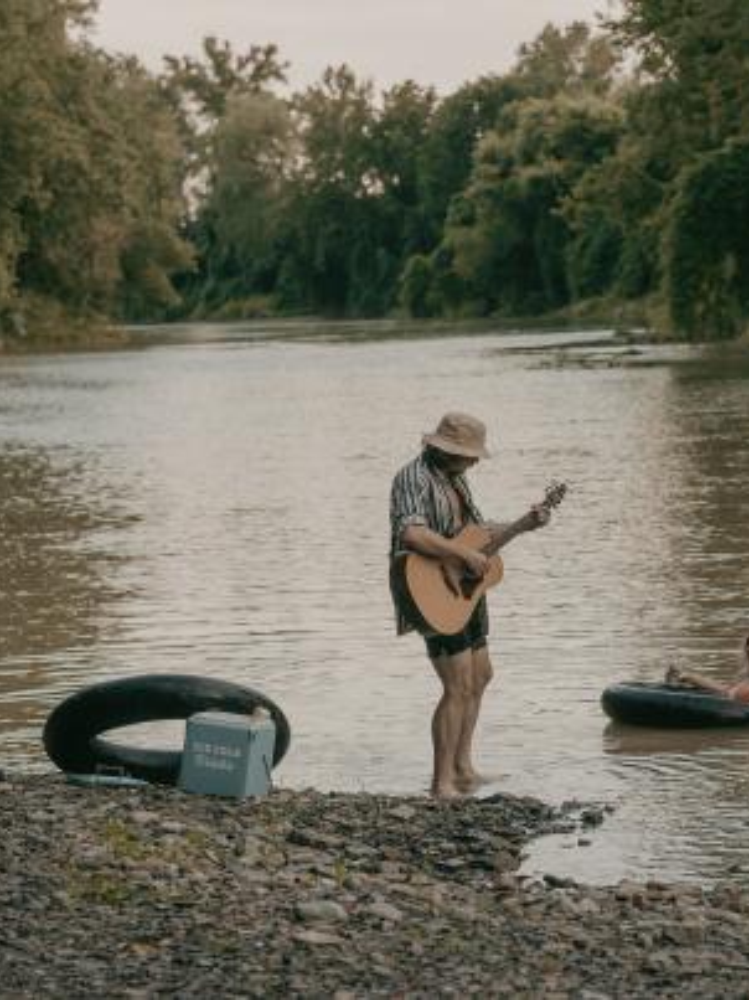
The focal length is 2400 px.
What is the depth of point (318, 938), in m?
8.328
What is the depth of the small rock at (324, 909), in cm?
871.1
